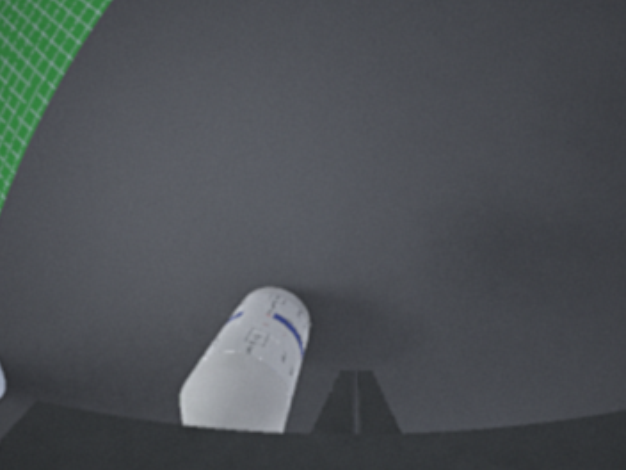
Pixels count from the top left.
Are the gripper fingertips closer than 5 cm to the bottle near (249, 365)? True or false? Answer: false
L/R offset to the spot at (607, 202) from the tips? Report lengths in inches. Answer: 8.4 in to the right
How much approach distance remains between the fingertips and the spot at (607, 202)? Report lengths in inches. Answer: 7.7 in
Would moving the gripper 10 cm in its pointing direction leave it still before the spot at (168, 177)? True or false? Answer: true
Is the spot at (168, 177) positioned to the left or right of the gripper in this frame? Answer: left
